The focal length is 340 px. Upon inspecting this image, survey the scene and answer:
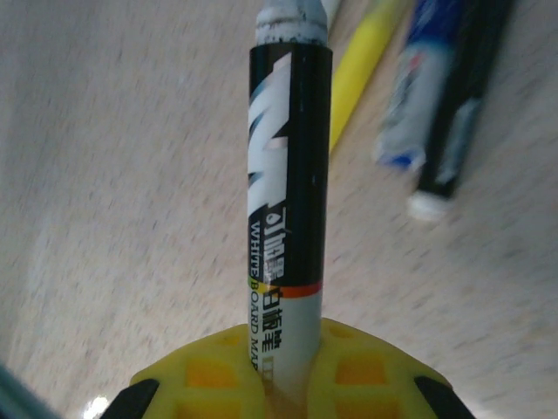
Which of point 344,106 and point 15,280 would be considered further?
point 15,280

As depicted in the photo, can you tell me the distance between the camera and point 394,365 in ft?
0.222

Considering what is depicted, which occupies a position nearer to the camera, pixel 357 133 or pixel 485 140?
pixel 485 140

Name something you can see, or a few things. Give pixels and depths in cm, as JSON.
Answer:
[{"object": "yellow pen", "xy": [366, 61], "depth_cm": 14.9}, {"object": "marker", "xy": [288, 175], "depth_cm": 6.2}, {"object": "black pen", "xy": [462, 105], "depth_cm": 12.7}, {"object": "blue pen", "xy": [417, 96], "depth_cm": 13.1}]

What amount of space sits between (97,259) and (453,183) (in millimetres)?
248

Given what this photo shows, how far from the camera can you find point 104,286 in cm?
25.6

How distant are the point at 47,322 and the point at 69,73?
0.694ft

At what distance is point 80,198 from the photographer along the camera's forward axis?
26.8cm

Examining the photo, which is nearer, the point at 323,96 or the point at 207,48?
the point at 323,96

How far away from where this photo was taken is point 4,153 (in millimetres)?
326

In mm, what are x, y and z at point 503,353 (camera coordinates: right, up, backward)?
(89, -56, -134)

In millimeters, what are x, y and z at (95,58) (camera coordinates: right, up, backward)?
(-140, 117, -256)

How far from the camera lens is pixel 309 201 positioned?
0.209ft

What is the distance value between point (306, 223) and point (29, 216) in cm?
33.7

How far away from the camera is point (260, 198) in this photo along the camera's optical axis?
0.064 meters

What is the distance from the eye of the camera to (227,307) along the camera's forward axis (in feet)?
0.657

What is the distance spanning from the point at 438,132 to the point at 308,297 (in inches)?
3.85

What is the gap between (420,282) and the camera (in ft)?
0.489
